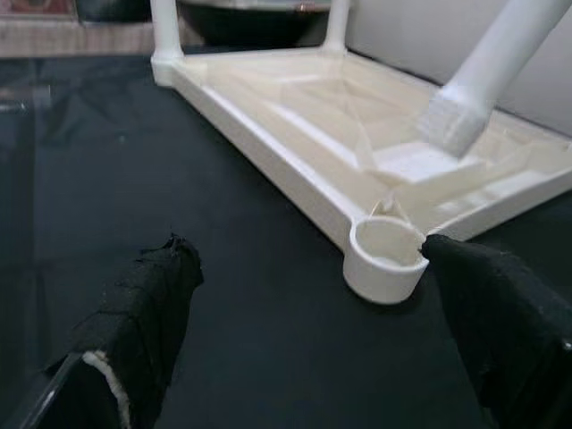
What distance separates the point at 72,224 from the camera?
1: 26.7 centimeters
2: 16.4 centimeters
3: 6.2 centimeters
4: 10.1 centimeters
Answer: 1
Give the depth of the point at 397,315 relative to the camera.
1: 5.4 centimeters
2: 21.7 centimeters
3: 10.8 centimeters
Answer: 2
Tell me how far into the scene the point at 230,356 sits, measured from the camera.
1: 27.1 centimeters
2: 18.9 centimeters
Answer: 2
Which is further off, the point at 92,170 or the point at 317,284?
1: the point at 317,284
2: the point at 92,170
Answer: 2
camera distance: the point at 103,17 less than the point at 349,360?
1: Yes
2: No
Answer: 2
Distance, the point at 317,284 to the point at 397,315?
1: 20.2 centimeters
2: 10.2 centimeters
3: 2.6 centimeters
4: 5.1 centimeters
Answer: 4
